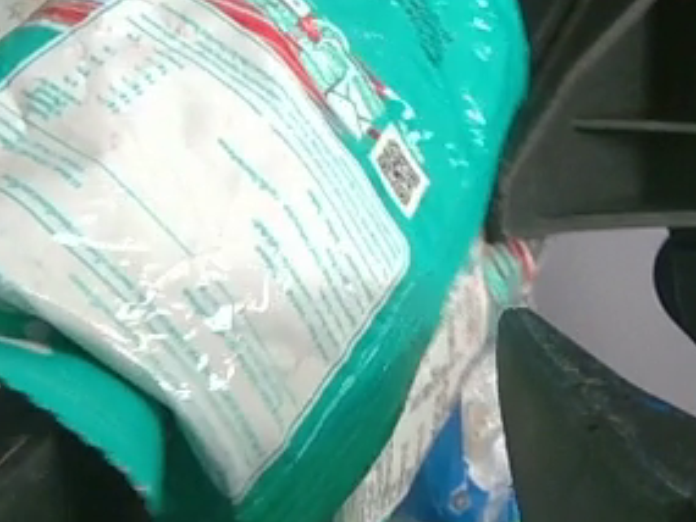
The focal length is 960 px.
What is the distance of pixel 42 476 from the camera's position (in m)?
0.088

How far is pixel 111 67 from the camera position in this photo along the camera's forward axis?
0.121 m

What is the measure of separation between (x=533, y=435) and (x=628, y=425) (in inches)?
1.16

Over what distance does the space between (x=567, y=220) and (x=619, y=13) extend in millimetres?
49

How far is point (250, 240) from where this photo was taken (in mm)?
125

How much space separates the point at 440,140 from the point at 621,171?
0.083 meters

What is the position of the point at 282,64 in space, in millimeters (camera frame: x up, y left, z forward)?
(28, 9, 137)

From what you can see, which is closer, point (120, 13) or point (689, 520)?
point (689, 520)

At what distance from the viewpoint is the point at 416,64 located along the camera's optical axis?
161 millimetres

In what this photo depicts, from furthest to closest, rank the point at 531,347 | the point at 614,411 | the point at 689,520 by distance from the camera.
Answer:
1. the point at 531,347
2. the point at 614,411
3. the point at 689,520

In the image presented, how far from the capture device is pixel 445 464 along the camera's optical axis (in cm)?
50.5

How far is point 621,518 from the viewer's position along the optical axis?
0.282 ft

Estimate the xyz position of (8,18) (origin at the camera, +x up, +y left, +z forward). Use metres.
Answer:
(0.115, 0.160, 0.444)

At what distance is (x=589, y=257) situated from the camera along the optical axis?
0.826 metres

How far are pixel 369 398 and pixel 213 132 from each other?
44 millimetres

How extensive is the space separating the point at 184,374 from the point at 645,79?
6.51 inches

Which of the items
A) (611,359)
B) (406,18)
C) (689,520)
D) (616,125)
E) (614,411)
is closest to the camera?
(689,520)

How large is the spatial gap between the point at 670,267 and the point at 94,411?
27.1 centimetres

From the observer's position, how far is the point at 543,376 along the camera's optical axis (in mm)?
118

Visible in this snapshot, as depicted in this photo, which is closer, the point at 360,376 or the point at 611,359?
the point at 360,376

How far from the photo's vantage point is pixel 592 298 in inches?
32.72

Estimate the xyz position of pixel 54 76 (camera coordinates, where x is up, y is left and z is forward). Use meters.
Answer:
(0.023, 0.036, 0.116)

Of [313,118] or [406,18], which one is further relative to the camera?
[406,18]
